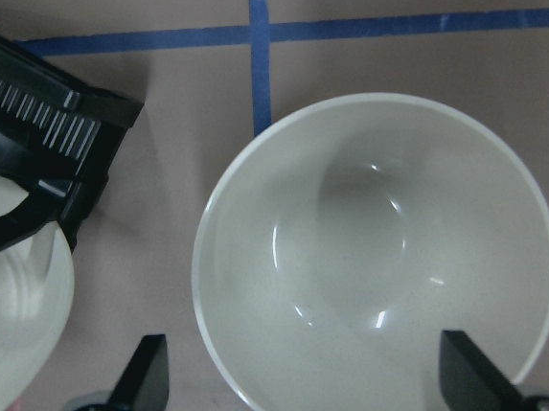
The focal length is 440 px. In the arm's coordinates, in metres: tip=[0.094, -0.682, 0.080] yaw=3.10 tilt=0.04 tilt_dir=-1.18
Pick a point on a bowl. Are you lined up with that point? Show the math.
Bowl: at (377, 223)
Spot straight below the gripper: (292, 272)
Error right in the image ~ 0.048 m
Error up in the image ~ 0.027 m
Image right, in the arm's axes = (cos(yaw), sin(yaw)) = (cos(3.10), sin(3.10)) = (-0.999, 0.042)
Image up, in the arm's axes = (-sin(yaw), cos(yaw)) = (-0.042, -0.999)
Move = error right * image right + error up * image up = 0.048 * (-0.999, 0.042) + 0.027 * (-0.042, -0.999) = (-0.049, -0.025) m
New position = tip + move = (0.094, -0.682) + (-0.049, -0.025) = (0.045, -0.707) m
Length of the move = sqrt((-0.049)**2 + (-0.025)**2) = 0.055 m
Lined up (within 0.02 m)? 0.055 >= 0.02, so no
